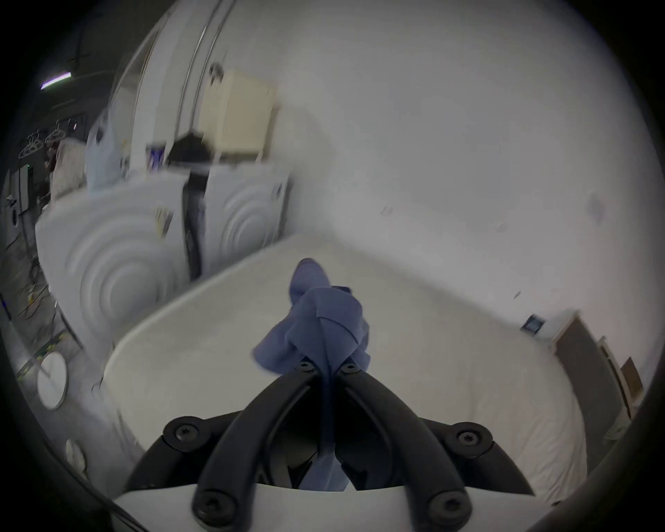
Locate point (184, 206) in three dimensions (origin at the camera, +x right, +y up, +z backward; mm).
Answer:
(-525, 216, -550)

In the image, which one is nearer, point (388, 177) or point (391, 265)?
point (388, 177)

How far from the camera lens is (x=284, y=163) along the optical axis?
1175 millimetres

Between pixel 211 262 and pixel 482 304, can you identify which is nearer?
pixel 211 262

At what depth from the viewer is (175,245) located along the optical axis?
572 millimetres

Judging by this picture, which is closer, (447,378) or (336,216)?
(447,378)

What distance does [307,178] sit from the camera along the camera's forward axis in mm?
1159

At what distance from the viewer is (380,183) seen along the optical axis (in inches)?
39.16

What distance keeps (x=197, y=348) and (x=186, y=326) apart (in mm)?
83

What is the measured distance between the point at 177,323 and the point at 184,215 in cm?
38.1

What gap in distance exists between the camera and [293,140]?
108.8 cm

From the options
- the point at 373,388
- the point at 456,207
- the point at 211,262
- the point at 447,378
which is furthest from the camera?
the point at 456,207

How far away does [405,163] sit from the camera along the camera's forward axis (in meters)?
0.895

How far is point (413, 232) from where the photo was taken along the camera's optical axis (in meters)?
1.022

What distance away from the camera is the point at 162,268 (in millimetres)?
546

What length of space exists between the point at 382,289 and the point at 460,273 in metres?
0.533

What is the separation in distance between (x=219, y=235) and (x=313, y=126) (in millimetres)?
842

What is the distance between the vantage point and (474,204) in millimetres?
821

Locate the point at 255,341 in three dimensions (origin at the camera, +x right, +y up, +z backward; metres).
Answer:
(-0.208, -0.199, -0.479)

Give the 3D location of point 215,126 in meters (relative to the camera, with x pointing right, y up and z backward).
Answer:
(-0.595, 0.713, -0.713)

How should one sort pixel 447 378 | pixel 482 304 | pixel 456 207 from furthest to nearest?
pixel 482 304
pixel 456 207
pixel 447 378

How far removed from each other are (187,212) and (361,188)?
0.890m

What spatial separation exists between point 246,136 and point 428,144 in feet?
3.192
